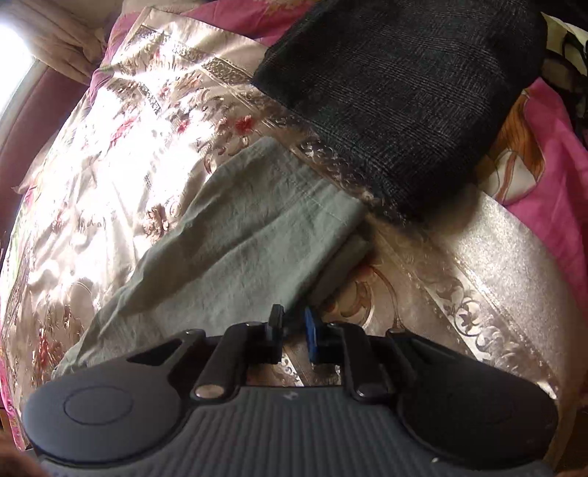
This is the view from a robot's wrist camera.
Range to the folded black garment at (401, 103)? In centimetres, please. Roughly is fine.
Roughly 16 centimetres from the viewpoint.

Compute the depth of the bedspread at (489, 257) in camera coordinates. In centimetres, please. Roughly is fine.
It's roughly 12 centimetres from the lens.

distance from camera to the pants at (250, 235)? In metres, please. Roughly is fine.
About 0.19 metres from the camera.

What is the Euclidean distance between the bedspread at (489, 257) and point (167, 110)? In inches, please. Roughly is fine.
16 inches

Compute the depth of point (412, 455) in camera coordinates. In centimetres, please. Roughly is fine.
I'd estimate 4 centimetres.

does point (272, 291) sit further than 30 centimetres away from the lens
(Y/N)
N

